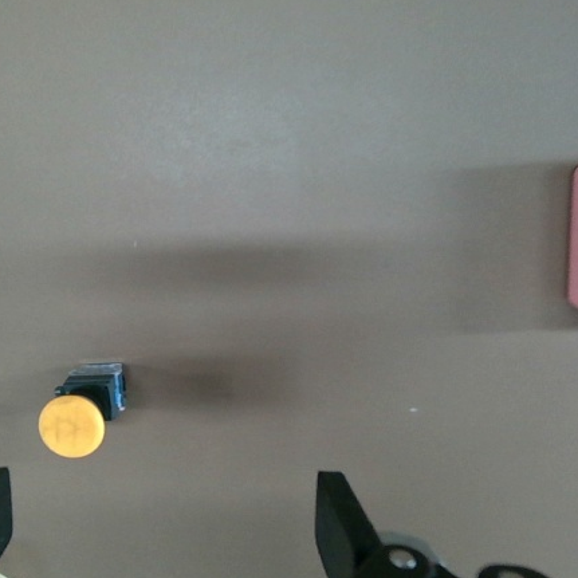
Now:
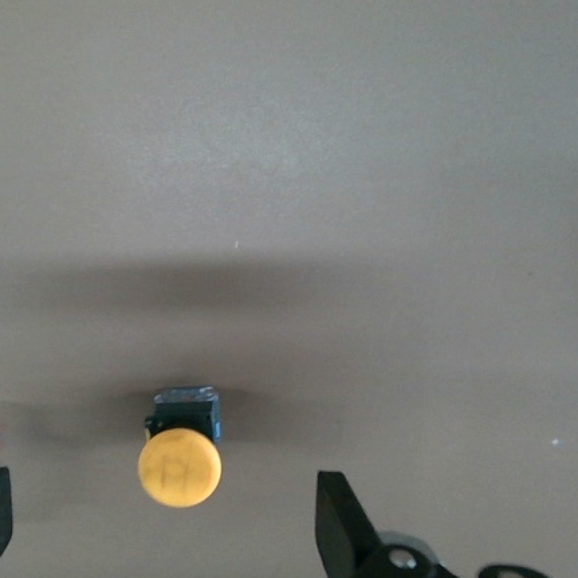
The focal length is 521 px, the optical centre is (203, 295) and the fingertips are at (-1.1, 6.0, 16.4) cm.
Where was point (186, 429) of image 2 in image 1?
[76, 396]
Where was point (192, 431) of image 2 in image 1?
[81, 397]
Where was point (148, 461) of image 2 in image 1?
[45, 421]
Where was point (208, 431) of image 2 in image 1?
[104, 398]
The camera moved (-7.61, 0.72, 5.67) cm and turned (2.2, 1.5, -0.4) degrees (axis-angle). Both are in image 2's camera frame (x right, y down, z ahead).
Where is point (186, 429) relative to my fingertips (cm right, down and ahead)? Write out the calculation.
In image 1: (76, 396)
Lens distortion: small
Without the rotation = (76, 396) rotated by (-2.2, -1.5, 0.4) degrees = (60, 417)
Disparity in x = 60 - 186 = -126 px
Pixels from centre = 60 - 203 = -143 px
Depth = (focal length * move right - pixels from centre * move ahead) / disparity = (521 * (-7.61) - (-143) * 5.67) / (-126) = (-3964.81 - (-810.81)) / (-126) = -3154 / (-126) = 25.0 cm
Right of the camera = (x - centre x) * depth / focal length = (186 - 203) * 25.0 / 521 = -0.8 cm
Down from the camera = (y - centre y) * depth / focal length = (429 - 295) * 25.0 / 521 = 6.4 cm
From the fingertips = (right, down, depth) - fingertips = (-0.8, 6.4, 25.0) - (-1.1, 6.0, 16.4) = (0.3, 0.4, 8.6) cm
If I closed now, would that point be between the fingertips? no
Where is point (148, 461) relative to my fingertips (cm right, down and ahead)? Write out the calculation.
In image 1: (45, 421)
Lens distortion: small
Without the rotation = (45, 421) rotated by (-2.2, -1.5, 0.4) degrees = (27, 442)
Disparity in x = 27 - 148 = -121 px
Pixels from centre = 27 - 203 = -176 px
Depth = (focal length * move right - pixels from centre * move ahead) / disparity = (521 * (-7.61) - (-176) * 5.67) / (-121) = (-3964.81 - (-997.92)) / (-121) = -2966.89 / (-121) = 24.5 cm
Right of the camera = (x - centre x) * depth / focal length = (148 - 203) * 24.5 / 521 = -2.6 cm
Down from the camera = (y - centre y) * depth / focal length = (461 - 295) * 24.5 / 521 = 7.8 cm
From the fingertips = (right, down, depth) - fingertips = (-2.6, 7.8, 24.5) - (-1.1, 6.0, 16.4) = (-1.5, 1.8, 8.1) cm
If I closed now, would that point be between the fingertips? no
